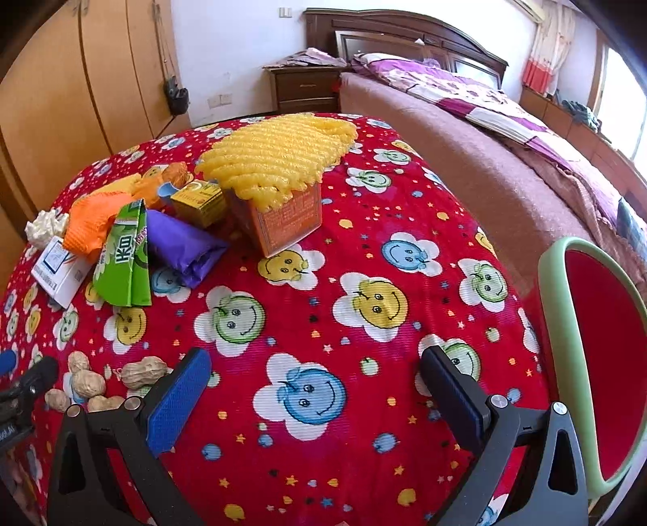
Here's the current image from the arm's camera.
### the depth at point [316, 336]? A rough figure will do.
12 cm

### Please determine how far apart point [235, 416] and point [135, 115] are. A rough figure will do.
113 cm

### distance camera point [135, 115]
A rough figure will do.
63 cm

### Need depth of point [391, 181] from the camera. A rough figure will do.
19 cm

